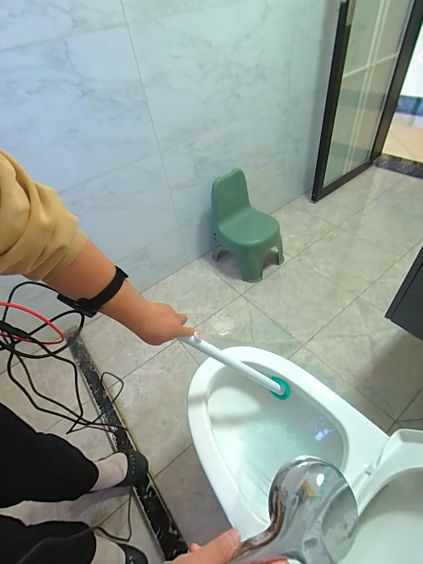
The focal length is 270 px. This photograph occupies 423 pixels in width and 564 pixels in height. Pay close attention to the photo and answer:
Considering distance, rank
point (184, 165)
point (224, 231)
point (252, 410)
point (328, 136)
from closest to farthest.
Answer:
point (252, 410)
point (184, 165)
point (224, 231)
point (328, 136)

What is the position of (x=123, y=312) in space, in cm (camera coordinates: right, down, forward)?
(-14.7, 5.1, 45.9)

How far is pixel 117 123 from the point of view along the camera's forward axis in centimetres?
99.0

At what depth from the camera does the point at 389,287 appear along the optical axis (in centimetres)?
134.2

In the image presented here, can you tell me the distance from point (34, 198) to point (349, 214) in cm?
179.5

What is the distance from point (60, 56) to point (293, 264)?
127.6 cm

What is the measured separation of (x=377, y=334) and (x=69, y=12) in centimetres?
155.4

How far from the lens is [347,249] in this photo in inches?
60.63

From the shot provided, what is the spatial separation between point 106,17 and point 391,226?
167.1cm

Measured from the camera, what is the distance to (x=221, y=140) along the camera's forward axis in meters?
1.26

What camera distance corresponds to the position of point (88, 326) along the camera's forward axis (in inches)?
54.98

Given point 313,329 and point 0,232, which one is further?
point 313,329

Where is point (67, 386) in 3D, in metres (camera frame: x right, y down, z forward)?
(-0.626, 0.455, 1.194)

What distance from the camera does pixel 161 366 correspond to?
119.1cm

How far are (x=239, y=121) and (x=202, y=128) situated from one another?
178mm

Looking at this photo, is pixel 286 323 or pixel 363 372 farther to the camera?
pixel 286 323

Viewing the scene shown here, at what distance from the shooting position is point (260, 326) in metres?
1.26

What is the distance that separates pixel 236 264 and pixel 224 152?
22.26 inches

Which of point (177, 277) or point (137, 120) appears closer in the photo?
point (137, 120)

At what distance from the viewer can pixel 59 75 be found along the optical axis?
0.85m

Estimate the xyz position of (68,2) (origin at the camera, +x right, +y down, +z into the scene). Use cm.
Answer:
(-41.2, -80.7, 79.2)

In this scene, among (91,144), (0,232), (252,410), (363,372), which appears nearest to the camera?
(0,232)

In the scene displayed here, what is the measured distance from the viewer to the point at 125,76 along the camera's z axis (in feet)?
3.13
